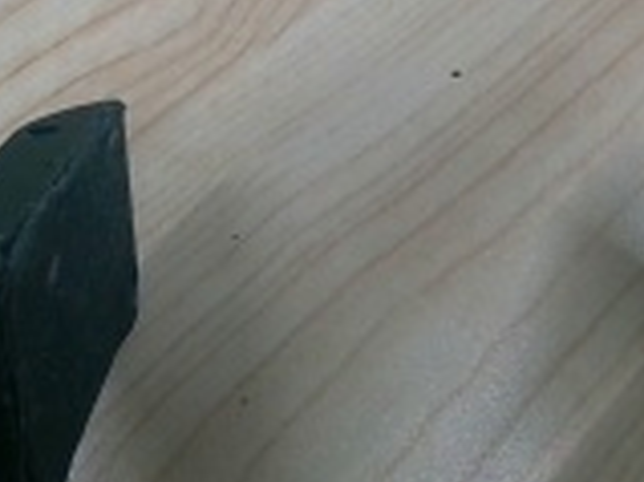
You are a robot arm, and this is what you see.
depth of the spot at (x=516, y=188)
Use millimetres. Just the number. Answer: 110
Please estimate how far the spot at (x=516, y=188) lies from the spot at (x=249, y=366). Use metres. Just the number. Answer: 0.040
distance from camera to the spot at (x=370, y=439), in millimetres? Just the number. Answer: 98
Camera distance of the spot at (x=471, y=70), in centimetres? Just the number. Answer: 11.7
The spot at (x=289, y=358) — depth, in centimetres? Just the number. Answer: 10.2
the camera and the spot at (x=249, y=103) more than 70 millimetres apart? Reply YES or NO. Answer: YES.
